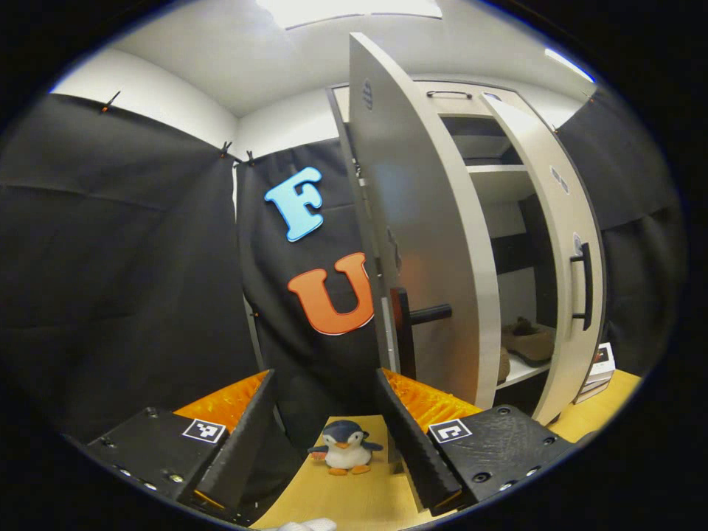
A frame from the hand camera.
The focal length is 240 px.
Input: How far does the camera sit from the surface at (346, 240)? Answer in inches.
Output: 37.1 inches
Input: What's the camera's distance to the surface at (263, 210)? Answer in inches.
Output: 37.8 inches
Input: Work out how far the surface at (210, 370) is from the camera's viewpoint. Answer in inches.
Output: 23.5 inches
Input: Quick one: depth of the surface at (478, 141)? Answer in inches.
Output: 19.0 inches
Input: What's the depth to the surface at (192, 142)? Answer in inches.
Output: 26.0 inches
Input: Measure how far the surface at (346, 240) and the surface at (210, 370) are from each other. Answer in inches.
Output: 29.8 inches
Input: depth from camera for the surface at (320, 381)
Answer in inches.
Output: 34.5 inches
